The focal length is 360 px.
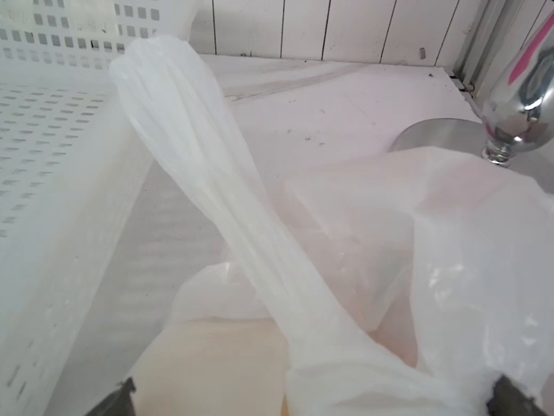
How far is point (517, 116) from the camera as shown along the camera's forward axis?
0.720 feet

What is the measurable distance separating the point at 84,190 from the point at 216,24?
33.1 cm

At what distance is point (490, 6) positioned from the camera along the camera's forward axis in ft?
1.270

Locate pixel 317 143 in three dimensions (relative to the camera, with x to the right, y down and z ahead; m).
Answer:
(0.037, -0.054, 0.317)

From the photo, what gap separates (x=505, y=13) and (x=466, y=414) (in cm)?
44.4

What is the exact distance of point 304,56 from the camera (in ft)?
1.395

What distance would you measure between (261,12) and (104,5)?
16.1 centimetres

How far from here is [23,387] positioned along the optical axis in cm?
13.5

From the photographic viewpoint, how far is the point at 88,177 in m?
0.128

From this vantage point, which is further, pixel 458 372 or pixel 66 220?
pixel 66 220

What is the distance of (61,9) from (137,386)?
30.6 centimetres

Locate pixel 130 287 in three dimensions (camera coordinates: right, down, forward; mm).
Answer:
(-81, 42, 210)

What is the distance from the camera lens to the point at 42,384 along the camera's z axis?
15.4 centimetres

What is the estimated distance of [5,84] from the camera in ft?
1.098

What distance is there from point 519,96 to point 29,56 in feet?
1.254

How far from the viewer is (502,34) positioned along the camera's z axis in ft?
1.262

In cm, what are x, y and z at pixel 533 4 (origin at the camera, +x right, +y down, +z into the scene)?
(27.3, -20.2, 35.3)

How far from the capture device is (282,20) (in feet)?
1.309

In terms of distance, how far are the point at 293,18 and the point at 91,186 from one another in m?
0.341
